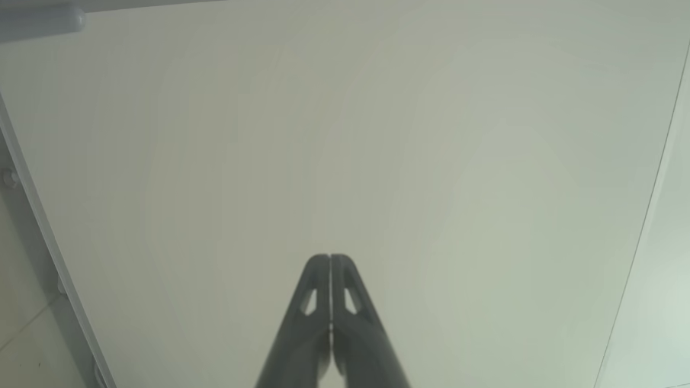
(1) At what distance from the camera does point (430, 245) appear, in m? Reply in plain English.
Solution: Point (430, 245) appears at a camera distance of 0.748 m.
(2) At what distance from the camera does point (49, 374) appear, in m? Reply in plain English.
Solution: Point (49, 374) appears at a camera distance of 0.679 m.
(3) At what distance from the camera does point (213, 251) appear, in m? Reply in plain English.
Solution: Point (213, 251) appears at a camera distance of 0.702 m.
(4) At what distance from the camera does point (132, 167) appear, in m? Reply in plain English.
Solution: Point (132, 167) appears at a camera distance of 0.641 m.
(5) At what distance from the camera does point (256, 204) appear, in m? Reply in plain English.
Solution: Point (256, 204) appears at a camera distance of 0.684 m.
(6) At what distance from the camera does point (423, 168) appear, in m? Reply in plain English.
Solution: Point (423, 168) appears at a camera distance of 0.699 m.
